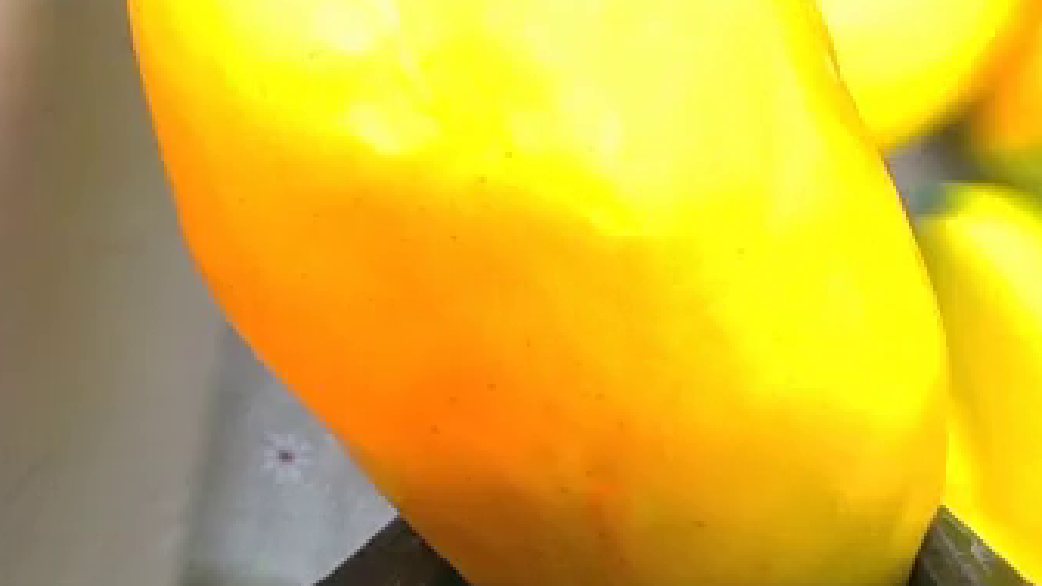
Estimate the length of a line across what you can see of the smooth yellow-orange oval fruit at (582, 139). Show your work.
True size: about 5.1 cm
Edges: (220, 302), (826, 31)
Size in the image = sqrt((826 - 220)^2 + (302 - 31)^2) = 664 px
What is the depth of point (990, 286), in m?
0.220
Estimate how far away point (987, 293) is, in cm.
22.1
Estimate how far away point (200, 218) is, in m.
0.090
